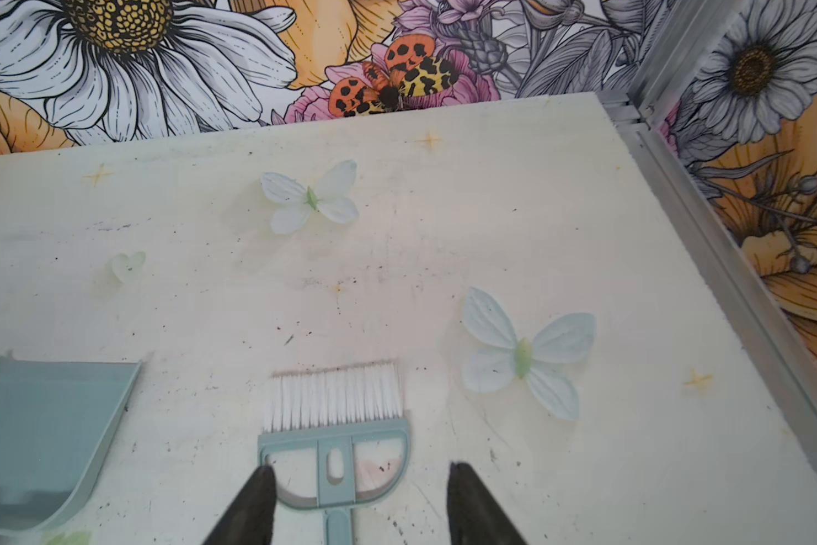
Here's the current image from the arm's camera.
Operator: gap between jaw tips and the brush near 334,427 in cm?
Robot: 19 cm.
